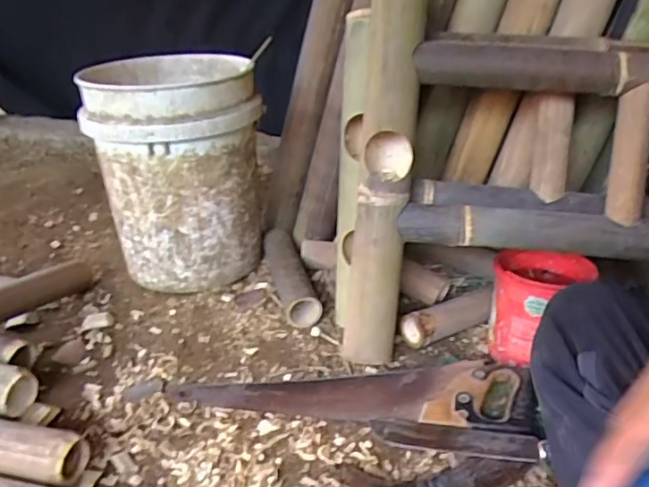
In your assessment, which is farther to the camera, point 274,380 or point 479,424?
point 274,380

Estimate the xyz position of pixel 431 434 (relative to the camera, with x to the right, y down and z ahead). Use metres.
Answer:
(0.133, 0.238, 0.697)

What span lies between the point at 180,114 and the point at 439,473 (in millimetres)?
620

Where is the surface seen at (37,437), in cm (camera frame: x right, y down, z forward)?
(-32.0, 21.6, 62.5)

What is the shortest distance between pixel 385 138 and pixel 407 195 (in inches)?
3.42

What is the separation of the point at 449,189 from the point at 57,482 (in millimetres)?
638

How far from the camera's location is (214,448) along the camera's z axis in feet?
2.290

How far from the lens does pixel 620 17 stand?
2.813 feet

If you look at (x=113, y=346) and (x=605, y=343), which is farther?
(x=113, y=346)

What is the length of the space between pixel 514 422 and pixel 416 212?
305 millimetres

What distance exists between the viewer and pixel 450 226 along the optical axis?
79.2 cm

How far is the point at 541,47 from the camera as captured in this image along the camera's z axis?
0.798 metres

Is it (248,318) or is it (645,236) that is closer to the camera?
(645,236)

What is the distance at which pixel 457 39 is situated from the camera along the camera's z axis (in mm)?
803

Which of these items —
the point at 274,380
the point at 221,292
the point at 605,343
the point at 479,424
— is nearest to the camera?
the point at 605,343

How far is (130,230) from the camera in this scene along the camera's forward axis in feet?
3.141

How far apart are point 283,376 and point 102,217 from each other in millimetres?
693

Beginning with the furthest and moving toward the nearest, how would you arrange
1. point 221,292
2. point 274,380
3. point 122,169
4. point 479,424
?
point 221,292, point 122,169, point 274,380, point 479,424

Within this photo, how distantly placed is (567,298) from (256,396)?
441 millimetres

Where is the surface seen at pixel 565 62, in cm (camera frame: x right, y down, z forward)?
(33.3, -25.1, 77.3)

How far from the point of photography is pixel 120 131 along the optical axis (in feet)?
2.782

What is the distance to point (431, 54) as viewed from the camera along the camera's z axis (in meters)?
0.776

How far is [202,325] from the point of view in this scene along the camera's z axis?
3.038 ft
